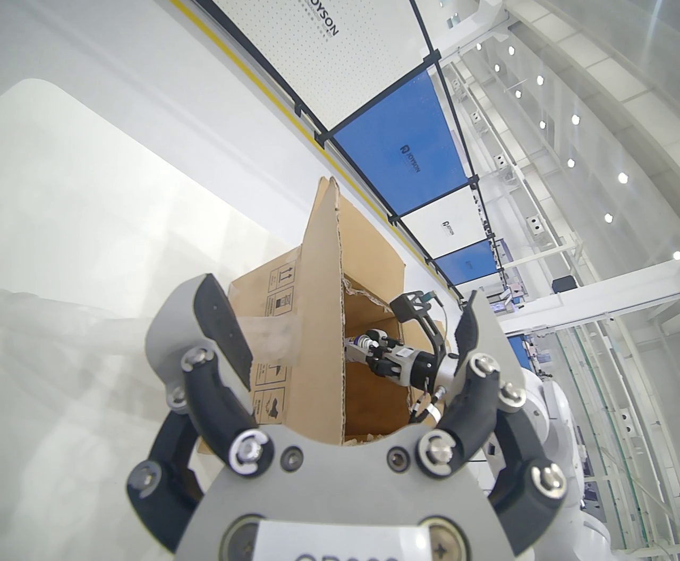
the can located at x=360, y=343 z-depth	44.0 cm
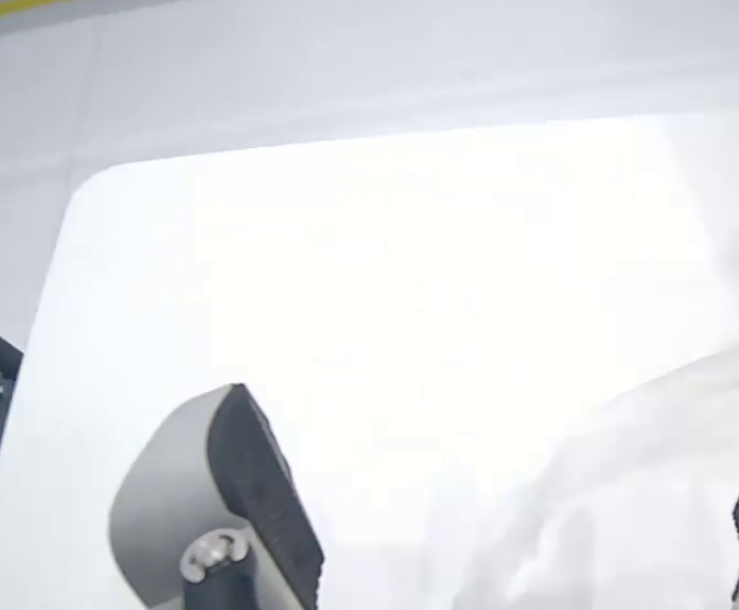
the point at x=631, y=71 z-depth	138.2 cm
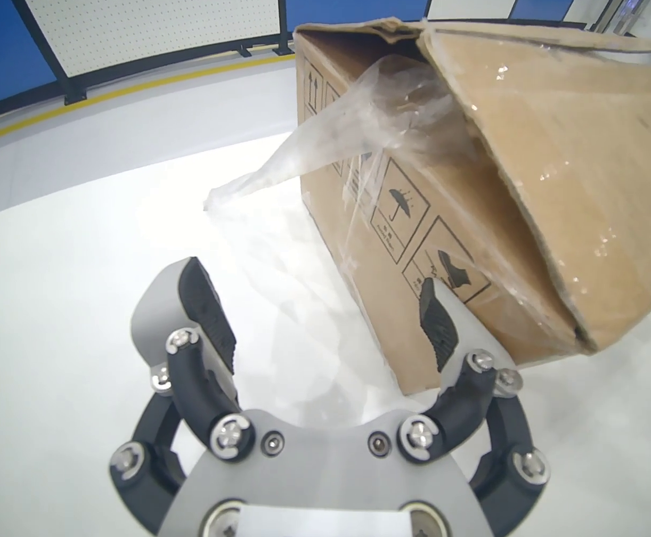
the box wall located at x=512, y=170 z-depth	8.2 cm
